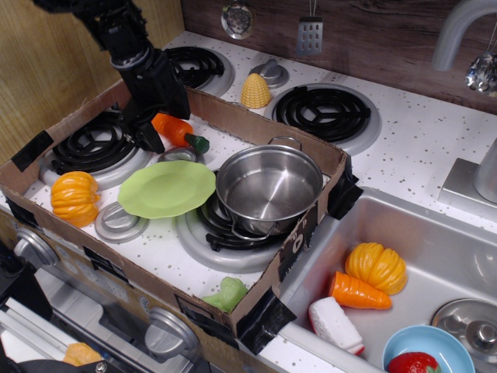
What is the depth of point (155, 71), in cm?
44.9
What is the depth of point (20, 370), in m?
0.277
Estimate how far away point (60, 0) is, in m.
0.356
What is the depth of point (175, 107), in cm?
54.6
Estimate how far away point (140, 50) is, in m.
0.451
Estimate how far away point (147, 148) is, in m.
0.531
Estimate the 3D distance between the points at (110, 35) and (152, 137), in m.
0.113
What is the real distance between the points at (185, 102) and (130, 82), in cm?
7.8
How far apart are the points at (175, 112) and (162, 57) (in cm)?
10.8
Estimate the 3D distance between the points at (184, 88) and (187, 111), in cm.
2.8
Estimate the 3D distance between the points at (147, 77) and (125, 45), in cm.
3.5
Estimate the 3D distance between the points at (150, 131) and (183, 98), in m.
0.062
